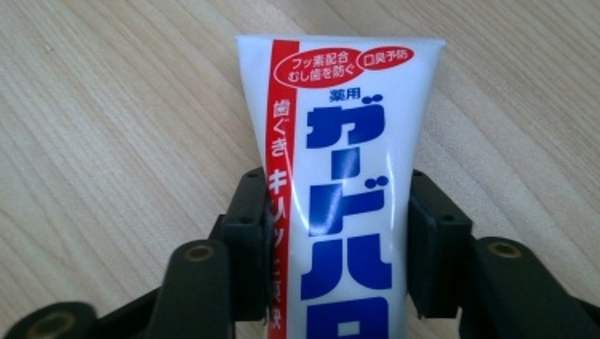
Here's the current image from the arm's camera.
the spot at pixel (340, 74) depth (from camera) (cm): 8.1
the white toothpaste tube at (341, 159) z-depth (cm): 7.8
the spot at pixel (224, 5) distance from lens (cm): 12.0
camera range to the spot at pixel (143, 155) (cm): 11.4
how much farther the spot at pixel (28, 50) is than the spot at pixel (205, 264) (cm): 5.4
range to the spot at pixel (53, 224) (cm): 11.1
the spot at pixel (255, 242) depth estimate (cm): 7.0
